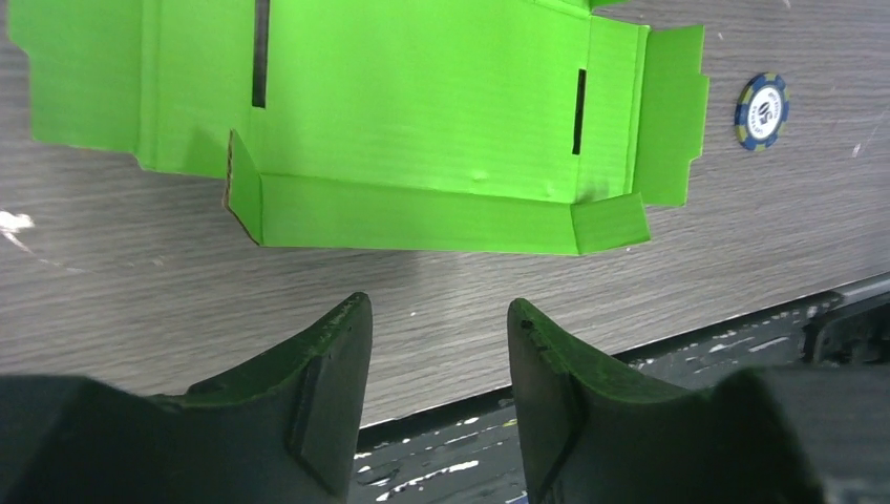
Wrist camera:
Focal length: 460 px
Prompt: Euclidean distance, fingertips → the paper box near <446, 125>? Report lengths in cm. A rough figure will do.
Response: About 7 centimetres from the paper box near <446, 125>.

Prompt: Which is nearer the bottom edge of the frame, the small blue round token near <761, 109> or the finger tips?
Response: The finger tips are closer to the bottom edge than the small blue round token near <761, 109>.

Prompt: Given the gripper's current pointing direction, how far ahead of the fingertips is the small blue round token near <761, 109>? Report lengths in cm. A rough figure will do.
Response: Something like 13 centimetres.

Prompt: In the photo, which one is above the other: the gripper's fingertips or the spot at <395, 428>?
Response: The gripper's fingertips appear above the spot at <395, 428> in the photo.

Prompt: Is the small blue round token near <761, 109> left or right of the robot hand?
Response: Right for the small blue round token near <761, 109>.

